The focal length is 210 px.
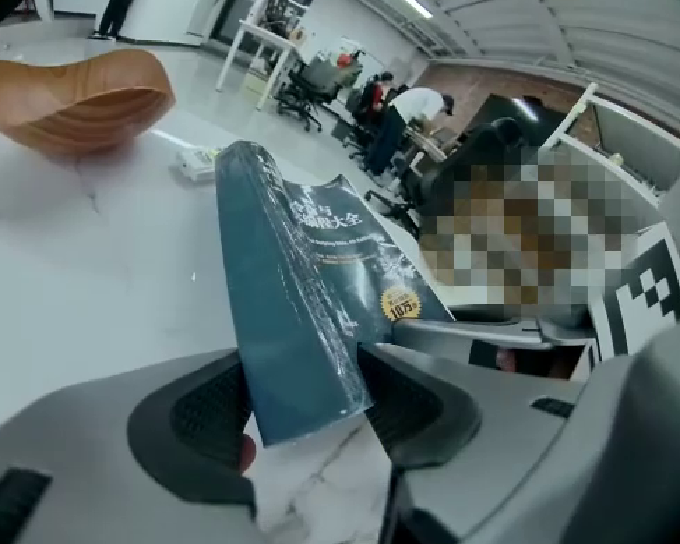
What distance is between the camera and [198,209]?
0.609ft

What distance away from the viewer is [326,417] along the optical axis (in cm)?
7.7

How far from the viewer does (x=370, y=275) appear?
0.640 ft

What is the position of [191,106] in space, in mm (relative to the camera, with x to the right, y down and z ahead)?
(-1074, -1214, 1039)

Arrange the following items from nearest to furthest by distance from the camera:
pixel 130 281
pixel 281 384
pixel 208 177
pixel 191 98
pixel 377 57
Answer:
pixel 281 384 → pixel 130 281 → pixel 208 177 → pixel 191 98 → pixel 377 57

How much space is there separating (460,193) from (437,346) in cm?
144.5

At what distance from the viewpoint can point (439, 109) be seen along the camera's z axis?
5.809 feet

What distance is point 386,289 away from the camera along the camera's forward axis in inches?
7.50

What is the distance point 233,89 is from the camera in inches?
65.93

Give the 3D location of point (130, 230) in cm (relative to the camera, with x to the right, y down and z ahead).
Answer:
(-17.7, -3.0, 12.7)

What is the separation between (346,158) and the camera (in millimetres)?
2288

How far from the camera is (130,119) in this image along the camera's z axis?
0.098 m

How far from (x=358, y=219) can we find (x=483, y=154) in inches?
52.07

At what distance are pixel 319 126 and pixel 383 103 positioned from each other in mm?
930

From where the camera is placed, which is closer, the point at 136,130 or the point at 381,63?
the point at 136,130

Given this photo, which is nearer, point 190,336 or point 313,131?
point 190,336

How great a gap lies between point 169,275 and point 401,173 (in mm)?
1559
